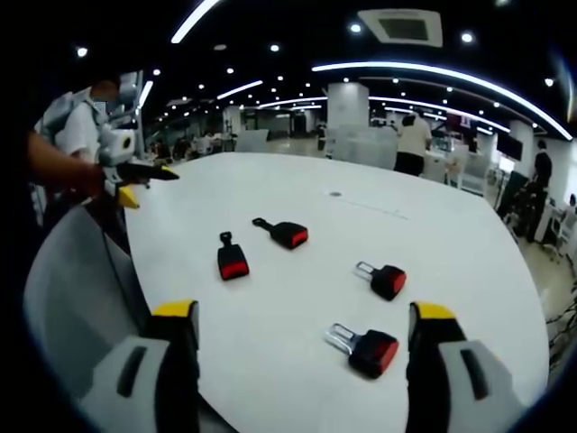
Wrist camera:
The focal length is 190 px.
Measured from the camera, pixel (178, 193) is 72.4 cm away.
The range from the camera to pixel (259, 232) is 42.8 cm.
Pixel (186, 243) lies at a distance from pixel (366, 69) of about 553.8 cm.
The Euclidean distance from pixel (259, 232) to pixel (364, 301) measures 27.4 cm.
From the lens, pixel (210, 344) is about 18.9 cm away.
